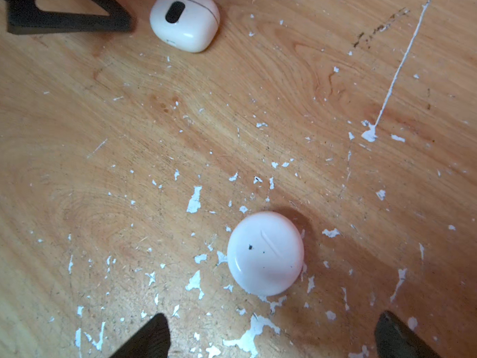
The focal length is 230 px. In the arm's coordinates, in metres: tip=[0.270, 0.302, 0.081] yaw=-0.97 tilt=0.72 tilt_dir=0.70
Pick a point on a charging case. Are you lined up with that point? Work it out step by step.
Charging case: at (185, 12)
Spot straight below the gripper: (278, 296)
Offset right in the picture ≈ -0.069 m
Offset up in the picture ≈ 0.198 m
Picture right, in the arm's axes = (cos(yaw), sin(yaw)) = (cos(-0.97), sin(-0.97)) = (0.565, -0.825)
Picture up, in the arm's axes = (-sin(yaw), cos(yaw)) = (0.825, 0.565)
Move = offset right × picture right + offset up × picture up = -0.069 × (0.565, -0.825) + 0.198 × (0.825, 0.565) = (0.124, 0.169) m
Goal = tip + move = (0.270, 0.302) + (0.124, 0.169) = (0.394, 0.471) m
Distance to move = √(0.124² + 0.169²) = 0.210 m
Lined up (within 0.02 m)? 0.210 ≥ 0.02, so no
